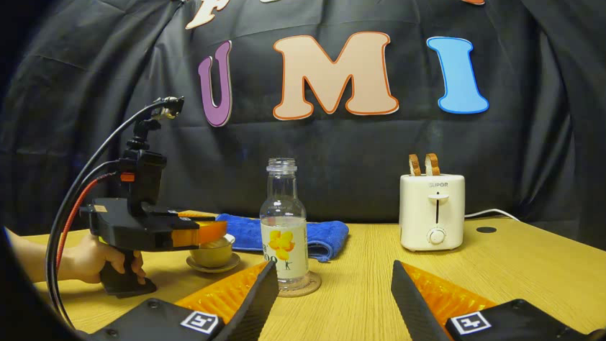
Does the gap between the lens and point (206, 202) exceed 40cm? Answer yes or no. Yes
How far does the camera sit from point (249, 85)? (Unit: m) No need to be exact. 0.71m
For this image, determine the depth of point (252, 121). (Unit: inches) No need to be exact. 28in
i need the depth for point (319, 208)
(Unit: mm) 690mm
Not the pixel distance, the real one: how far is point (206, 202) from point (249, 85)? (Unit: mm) 489mm
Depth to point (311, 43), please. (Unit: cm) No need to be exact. 63cm
